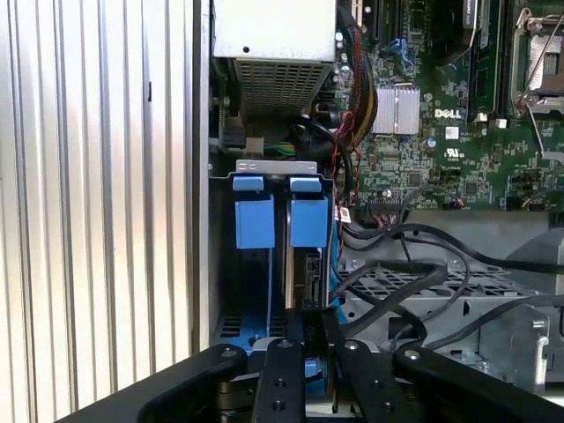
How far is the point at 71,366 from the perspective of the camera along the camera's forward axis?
334mm

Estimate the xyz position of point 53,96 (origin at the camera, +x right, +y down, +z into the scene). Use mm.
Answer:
(-209, -110, 316)

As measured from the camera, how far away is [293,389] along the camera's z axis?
0.08 m

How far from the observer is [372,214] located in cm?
32.9

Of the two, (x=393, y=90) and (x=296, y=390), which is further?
(x=393, y=90)

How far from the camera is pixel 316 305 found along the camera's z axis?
20.2cm

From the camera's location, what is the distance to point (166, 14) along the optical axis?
32.5 centimetres

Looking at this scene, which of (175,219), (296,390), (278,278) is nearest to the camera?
(296,390)

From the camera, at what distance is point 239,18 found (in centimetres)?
17.2

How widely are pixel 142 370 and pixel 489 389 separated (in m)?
0.34

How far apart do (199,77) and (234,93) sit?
4.6cm

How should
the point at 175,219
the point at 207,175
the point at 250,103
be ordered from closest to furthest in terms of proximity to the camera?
the point at 207,175 < the point at 250,103 < the point at 175,219

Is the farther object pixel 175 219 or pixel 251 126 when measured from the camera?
pixel 175 219

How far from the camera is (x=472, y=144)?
1.101 ft

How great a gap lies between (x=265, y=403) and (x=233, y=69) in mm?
166

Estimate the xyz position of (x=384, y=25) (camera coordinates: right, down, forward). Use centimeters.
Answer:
(9.5, -17.6, 31.8)

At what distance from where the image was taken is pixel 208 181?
17.7cm

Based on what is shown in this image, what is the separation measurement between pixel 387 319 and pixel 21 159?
348 millimetres

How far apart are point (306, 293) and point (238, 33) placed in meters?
0.14

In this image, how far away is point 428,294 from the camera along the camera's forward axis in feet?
0.88

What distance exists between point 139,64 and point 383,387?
1.118 feet

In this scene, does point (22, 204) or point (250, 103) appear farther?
point (22, 204)

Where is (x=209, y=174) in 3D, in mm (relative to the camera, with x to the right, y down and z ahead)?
(-37, -22, 180)
